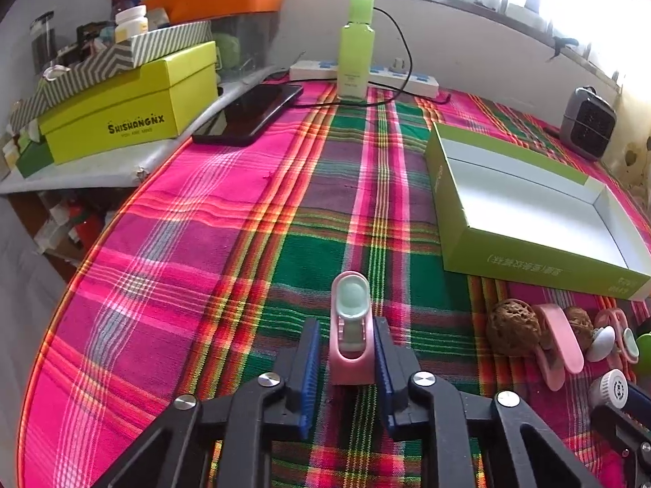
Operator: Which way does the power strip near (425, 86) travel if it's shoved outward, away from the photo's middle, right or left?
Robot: right
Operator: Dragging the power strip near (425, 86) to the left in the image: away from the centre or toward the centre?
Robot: toward the centre
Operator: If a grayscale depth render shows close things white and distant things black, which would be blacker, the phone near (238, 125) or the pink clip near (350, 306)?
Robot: the phone
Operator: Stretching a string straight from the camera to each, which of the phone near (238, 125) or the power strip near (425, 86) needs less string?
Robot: the phone
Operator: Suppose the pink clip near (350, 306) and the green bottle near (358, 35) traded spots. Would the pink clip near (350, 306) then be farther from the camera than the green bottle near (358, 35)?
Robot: yes
